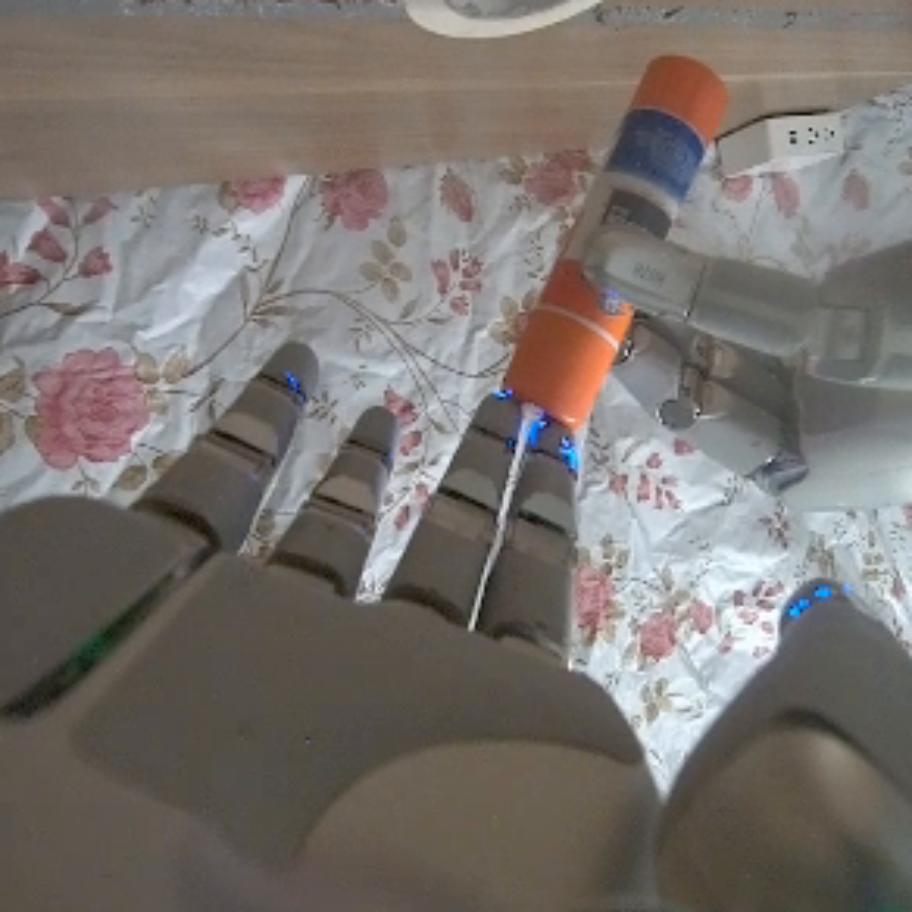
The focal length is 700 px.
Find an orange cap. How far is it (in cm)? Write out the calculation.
Location: (682, 89)
Endpoints: (643, 74), (722, 111)
Apparent size = sqrt((722 - 643)^2 + (111 - 74)^2) = 87 px
True size: about 2.5 cm
Depth = focal length * true size / apparent size = 700 * 2.5 / 87 = 20.1 cm
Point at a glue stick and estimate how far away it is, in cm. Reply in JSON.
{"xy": [576, 326], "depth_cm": 19.1}
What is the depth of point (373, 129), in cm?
51.2
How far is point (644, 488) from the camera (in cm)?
71.7
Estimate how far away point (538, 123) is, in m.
0.59
